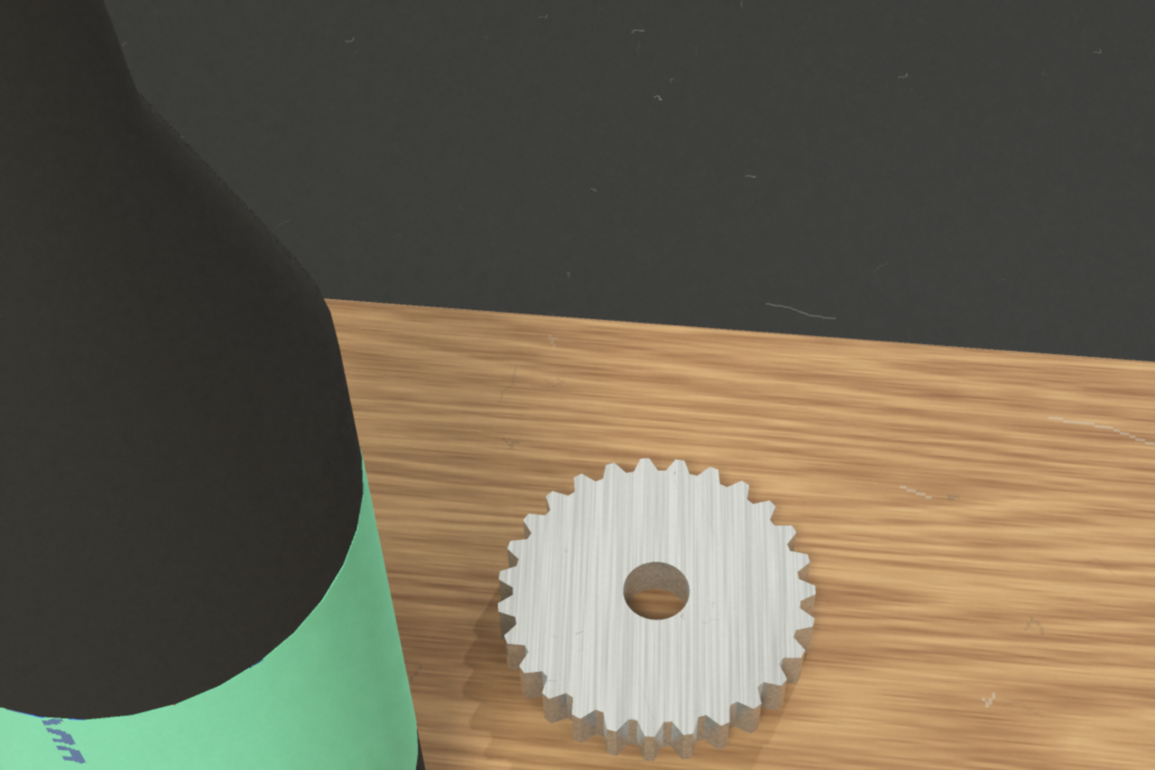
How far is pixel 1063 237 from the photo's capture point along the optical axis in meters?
1.205

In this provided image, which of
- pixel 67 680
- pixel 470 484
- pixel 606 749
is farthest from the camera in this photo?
pixel 470 484

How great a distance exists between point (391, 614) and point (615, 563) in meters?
0.092

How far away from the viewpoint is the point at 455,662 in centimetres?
34.6

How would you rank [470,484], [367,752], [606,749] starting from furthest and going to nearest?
[470,484]
[606,749]
[367,752]

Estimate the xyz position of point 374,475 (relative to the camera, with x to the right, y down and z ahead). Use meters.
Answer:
(-0.040, 0.018, 0.370)

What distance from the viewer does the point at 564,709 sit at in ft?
1.100

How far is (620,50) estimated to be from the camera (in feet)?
4.306

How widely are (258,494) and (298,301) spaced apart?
0.022 meters

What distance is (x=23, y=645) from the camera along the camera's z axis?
0.655ft

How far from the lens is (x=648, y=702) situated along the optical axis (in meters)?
0.329

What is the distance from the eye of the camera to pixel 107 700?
0.211 meters

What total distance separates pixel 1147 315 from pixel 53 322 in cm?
107.1

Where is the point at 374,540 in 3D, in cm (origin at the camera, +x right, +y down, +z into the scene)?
(-2.6, 2.0, 24.0)

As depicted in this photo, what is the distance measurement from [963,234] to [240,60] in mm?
512

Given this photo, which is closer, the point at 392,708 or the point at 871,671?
the point at 392,708

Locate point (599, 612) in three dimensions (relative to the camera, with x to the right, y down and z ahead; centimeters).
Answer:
(0.4, 4.1, 34.0)

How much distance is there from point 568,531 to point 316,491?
14.4 centimetres

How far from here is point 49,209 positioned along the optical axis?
6.67 inches

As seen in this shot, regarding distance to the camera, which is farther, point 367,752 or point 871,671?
point 871,671

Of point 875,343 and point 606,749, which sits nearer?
point 606,749

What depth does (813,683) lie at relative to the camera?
0.342 metres
